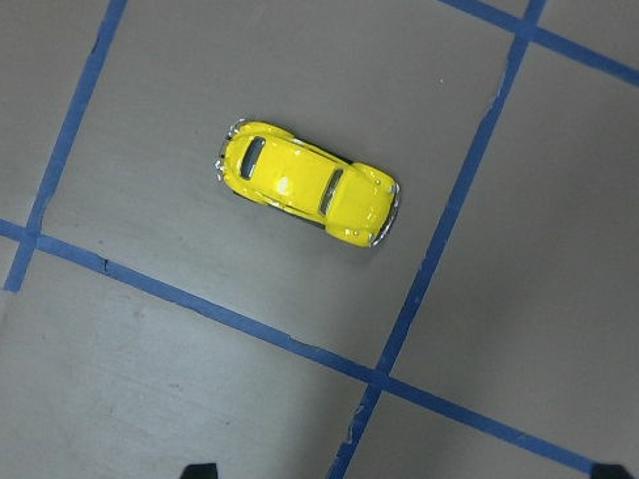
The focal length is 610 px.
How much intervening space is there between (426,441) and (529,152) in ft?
0.607

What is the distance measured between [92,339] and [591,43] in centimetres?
34.2

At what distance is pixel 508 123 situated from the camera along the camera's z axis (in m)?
0.352

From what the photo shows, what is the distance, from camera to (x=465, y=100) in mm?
351

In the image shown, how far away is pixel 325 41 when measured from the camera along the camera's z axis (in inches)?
13.90

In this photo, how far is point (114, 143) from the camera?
362 mm

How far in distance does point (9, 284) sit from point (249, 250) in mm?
144

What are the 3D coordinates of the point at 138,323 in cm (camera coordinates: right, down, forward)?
(-10.8, 5.1, 36.8)

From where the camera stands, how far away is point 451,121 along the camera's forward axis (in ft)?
1.156

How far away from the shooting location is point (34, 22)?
14.16 inches

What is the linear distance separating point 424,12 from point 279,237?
0.509 ft

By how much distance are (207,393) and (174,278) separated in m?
0.073

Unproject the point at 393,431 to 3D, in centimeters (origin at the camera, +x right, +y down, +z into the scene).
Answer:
(4.5, 11.7, 36.4)

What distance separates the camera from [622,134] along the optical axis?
13.75 inches

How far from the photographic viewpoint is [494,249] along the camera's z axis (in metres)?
0.356

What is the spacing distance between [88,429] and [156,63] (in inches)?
8.77

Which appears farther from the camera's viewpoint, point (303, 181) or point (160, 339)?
point (160, 339)

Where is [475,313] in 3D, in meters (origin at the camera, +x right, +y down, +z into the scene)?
(0.094, 0.044, 0.358)

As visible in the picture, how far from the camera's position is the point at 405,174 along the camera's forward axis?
35.5cm
